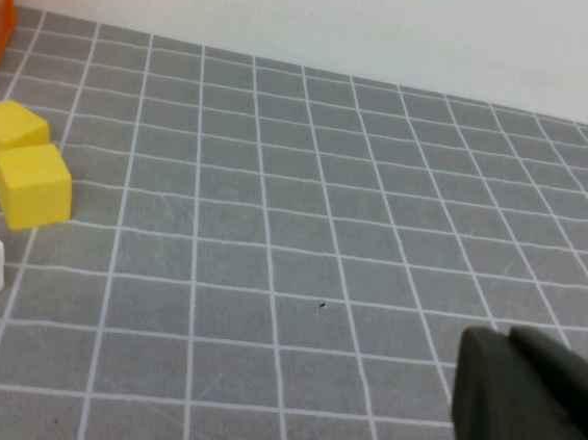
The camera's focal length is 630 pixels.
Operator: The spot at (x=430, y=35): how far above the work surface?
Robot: 56 mm
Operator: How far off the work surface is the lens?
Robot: 279 mm
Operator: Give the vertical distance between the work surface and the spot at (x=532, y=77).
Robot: 37 mm
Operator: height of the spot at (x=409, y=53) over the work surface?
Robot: 34 mm
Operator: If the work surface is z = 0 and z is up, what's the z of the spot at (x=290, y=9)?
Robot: 51 mm
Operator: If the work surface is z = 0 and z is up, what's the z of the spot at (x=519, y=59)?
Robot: 52 mm
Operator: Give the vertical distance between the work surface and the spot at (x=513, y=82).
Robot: 28 mm
